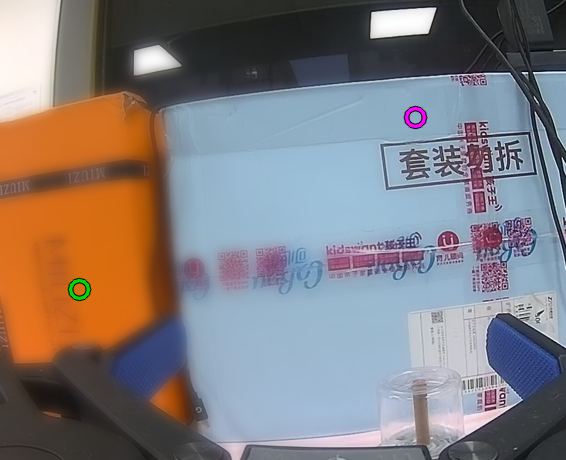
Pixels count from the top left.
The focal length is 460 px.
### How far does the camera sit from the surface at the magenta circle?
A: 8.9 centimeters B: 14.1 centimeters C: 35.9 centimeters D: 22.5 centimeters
C

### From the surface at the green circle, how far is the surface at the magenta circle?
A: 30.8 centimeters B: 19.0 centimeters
A

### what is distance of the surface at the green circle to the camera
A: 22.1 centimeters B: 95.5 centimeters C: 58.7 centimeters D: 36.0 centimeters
D

